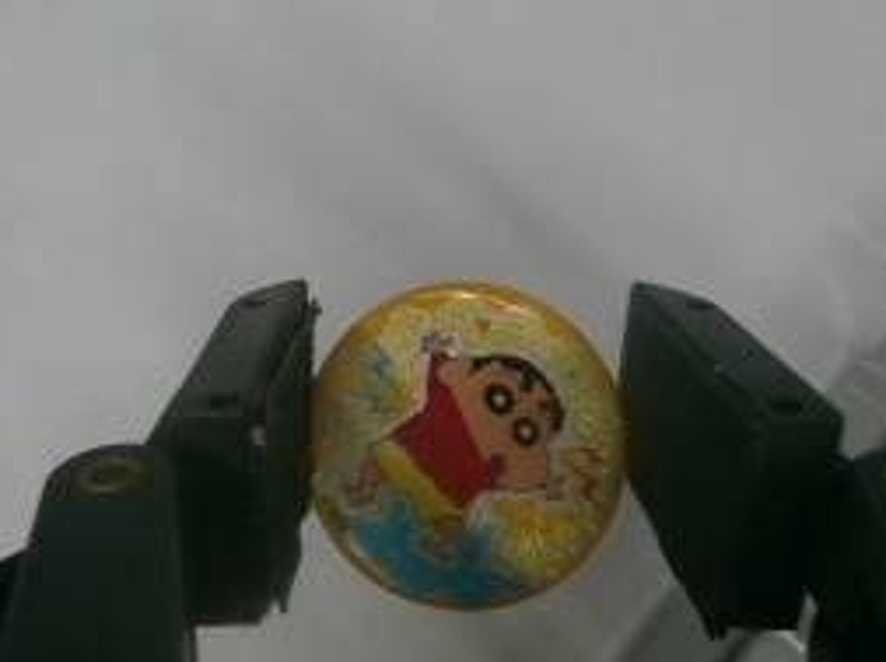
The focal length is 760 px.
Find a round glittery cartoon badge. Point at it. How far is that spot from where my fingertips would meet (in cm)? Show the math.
Where the fingertips would meet: at (450, 362), depth ≈ 11.2 cm
Round glittery cartoon badge: at (467, 443), depth ≈ 8.5 cm
Forward = object depth - fingertip depth = 8.5 - 11.2 = -2.7 cm
Right of the fingertips ≈ 0.0 cm
Down from the fingertips ≈ 0.7 cm
Distance = √(forward² + right² + down²) = √((-2.7)² + 0.0² + 0.7²) = 2.8 cm
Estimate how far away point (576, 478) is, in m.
0.085
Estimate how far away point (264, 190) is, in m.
0.198
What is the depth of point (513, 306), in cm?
8.8
